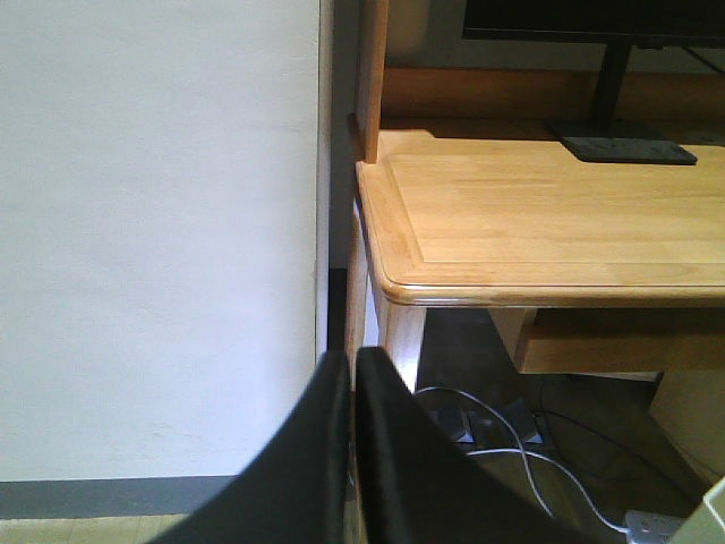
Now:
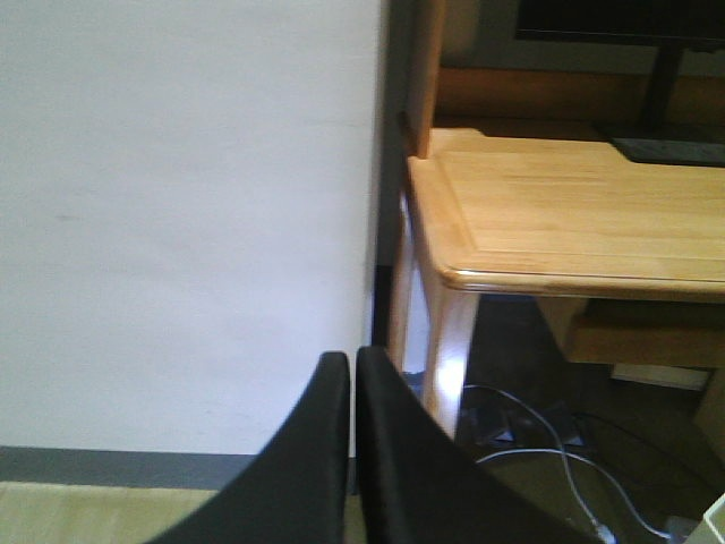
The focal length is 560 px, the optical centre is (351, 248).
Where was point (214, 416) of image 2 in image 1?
[162, 437]
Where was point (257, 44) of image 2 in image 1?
[188, 45]
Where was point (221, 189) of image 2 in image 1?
[157, 200]
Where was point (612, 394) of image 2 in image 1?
[569, 390]
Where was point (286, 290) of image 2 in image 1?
[232, 304]
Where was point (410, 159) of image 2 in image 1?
[358, 164]
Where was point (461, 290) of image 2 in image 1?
[406, 305]
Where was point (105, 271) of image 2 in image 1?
[34, 290]
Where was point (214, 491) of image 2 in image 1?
[166, 514]
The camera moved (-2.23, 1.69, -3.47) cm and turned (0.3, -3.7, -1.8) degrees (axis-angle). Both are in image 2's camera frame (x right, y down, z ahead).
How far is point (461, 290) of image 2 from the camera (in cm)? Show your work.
Same point in image 1: (406, 305)
Lens distortion: small
With the camera's turn undone = (406, 305) rotated by (-0.3, 3.7, 1.8) degrees = (441, 311)
Parallax in y = 311 − 290 = 21 px
Pixels from centre = 311 − 248 = 63 px
Depth = (focal length × move down − pixels from centre × move ahead) / parallax = (560 × 1.69 − 63 × (-3.47)) / 21 = (946.4 − (-218.61)) / 21 = 1165.01 / 21 = 55.5 cm
